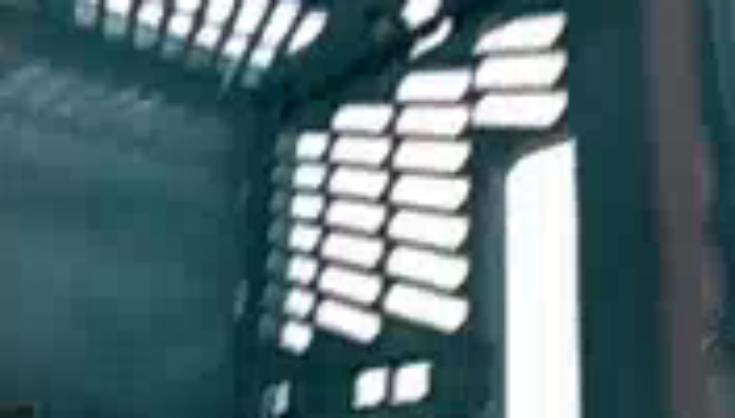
z offset pixel (x=302, y=119) from the basket seen at (x=732, y=244): 18.9 centimetres.
camera depth of pixel (x=423, y=10): 34.1 centimetres.
pixel (x=411, y=407) distance from viewpoint: 30.3 centimetres.
the basket seen at (x=732, y=244) to pixel (x=302, y=119) straight line: 22.7 centimetres.
